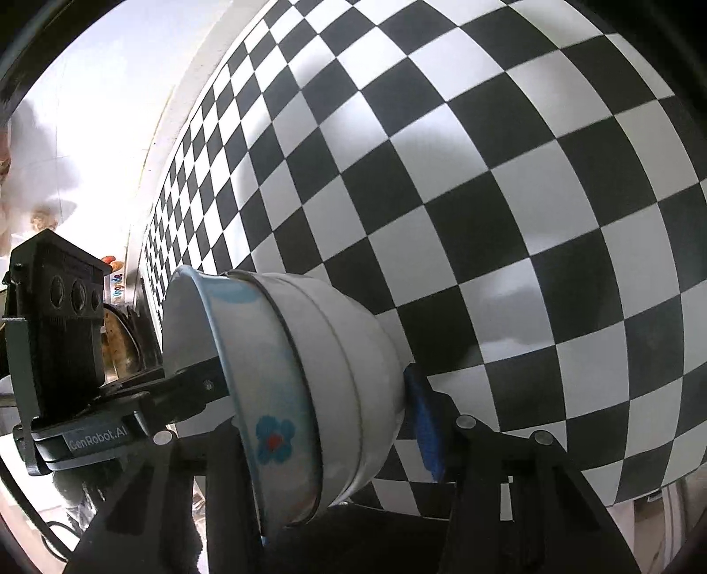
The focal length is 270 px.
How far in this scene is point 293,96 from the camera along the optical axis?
0.161 meters

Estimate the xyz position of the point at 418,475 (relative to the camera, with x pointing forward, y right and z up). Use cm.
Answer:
(16.7, 4.4, -12.6)

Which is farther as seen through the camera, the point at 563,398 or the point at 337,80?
the point at 337,80

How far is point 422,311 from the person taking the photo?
0.141 metres

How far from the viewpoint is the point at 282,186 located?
0.184m

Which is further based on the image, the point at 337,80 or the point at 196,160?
the point at 196,160

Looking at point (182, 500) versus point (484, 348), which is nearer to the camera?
point (182, 500)

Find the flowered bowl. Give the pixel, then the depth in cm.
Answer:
(274, 437), 6.7 cm

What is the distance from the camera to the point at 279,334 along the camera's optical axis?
84 millimetres

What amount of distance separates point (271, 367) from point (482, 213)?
0.353ft

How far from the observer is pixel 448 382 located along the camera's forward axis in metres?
0.139

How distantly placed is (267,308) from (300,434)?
42mm

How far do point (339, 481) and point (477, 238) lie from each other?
11.7 cm

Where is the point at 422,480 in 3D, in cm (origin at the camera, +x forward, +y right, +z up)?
(16.6, 4.7, -13.0)

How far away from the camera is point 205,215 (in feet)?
0.891

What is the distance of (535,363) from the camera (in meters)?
0.109

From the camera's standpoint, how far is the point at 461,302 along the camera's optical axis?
0.417 ft

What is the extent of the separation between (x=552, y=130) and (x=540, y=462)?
0.130 metres
